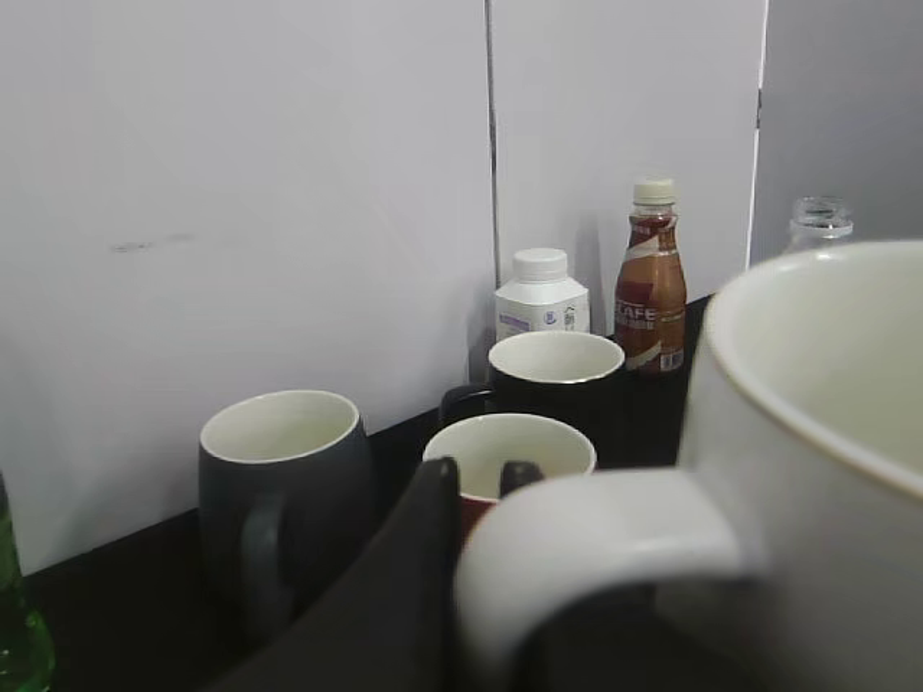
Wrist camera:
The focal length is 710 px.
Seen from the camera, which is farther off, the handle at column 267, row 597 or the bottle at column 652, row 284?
The bottle, by depth.
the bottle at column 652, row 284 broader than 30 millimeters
Yep
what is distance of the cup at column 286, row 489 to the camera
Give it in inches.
The camera is 12.6 inches from the cup at column 286, row 489.
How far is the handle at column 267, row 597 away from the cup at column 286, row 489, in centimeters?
About 4.6 centimeters.
